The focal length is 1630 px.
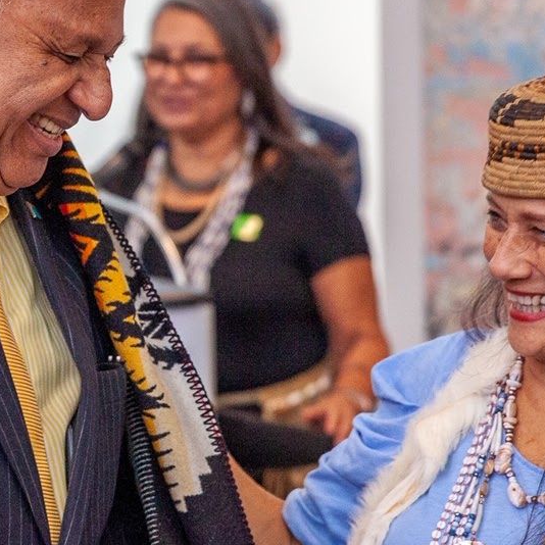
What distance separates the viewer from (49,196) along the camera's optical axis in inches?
80.8

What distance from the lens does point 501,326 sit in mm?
2193

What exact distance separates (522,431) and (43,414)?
1.99ft

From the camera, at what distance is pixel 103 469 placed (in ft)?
6.30

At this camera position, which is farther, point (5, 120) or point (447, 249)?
point (447, 249)

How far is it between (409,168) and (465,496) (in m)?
2.34

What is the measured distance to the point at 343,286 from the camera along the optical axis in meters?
3.92

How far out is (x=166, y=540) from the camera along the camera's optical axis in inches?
79.1

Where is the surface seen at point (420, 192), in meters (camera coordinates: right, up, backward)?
(0.39, 0.21, -4.29)

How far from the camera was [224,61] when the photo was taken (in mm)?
4226

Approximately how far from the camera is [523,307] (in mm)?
1993

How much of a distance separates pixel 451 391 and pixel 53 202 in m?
0.57

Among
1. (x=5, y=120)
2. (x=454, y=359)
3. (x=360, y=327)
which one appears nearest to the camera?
(x=5, y=120)

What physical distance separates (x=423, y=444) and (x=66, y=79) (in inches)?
25.9

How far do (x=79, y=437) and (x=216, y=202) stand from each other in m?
2.27

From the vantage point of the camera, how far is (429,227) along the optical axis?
4298mm

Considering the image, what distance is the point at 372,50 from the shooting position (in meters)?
6.61

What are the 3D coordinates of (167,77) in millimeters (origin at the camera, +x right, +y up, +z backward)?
(-272, 509, -4230)

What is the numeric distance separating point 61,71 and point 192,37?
97.2 inches

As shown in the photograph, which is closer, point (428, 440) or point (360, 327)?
point (428, 440)

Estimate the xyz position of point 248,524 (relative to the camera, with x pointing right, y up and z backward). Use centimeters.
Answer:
(-3, -33, -214)

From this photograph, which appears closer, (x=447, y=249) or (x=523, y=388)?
(x=523, y=388)

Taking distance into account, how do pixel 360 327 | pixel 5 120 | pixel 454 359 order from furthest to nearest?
1. pixel 360 327
2. pixel 454 359
3. pixel 5 120
